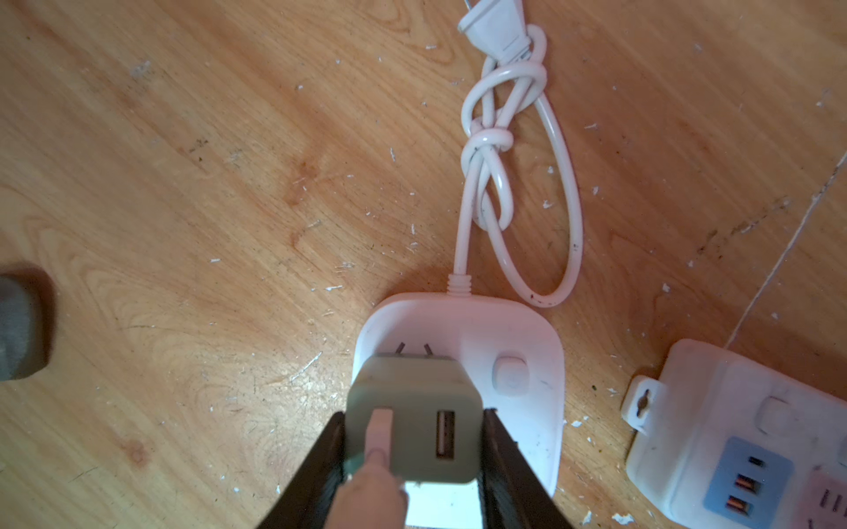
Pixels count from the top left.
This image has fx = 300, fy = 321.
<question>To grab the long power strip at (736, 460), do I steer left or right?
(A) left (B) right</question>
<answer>B</answer>
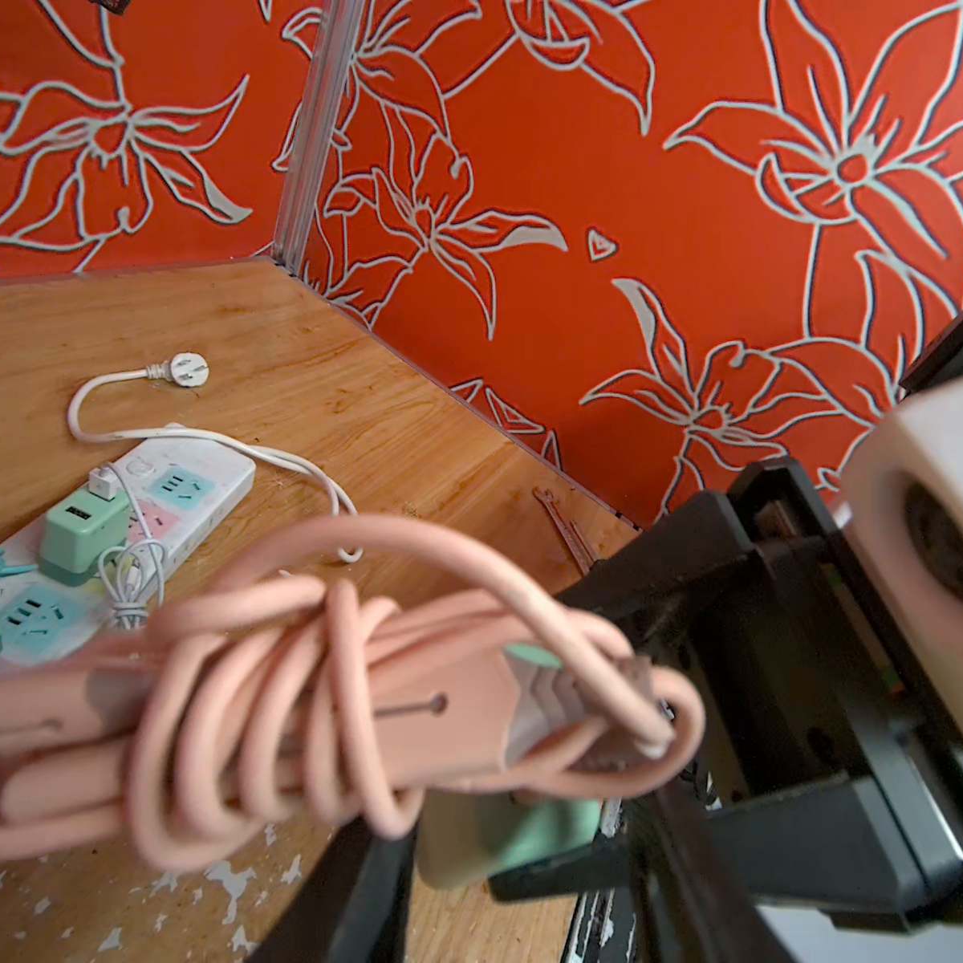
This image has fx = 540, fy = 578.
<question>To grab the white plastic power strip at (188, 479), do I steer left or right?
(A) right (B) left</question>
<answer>B</answer>
